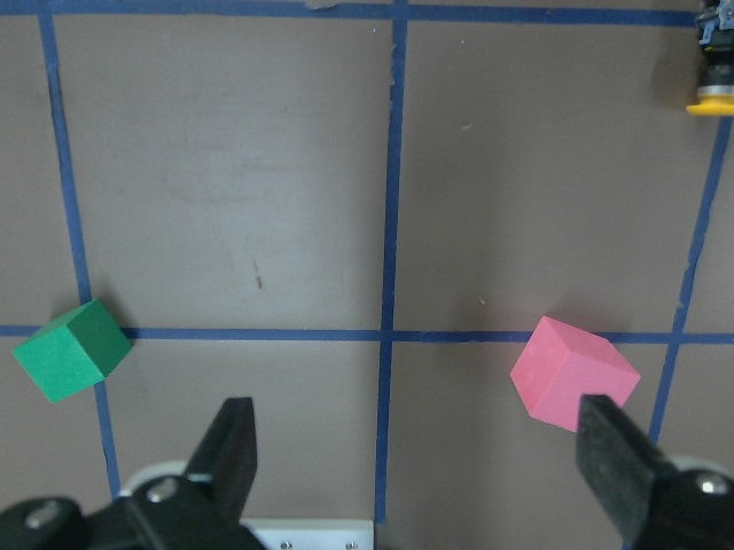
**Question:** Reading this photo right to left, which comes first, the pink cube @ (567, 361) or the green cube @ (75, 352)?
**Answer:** the pink cube

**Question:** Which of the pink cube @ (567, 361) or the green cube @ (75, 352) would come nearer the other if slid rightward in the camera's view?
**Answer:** the green cube

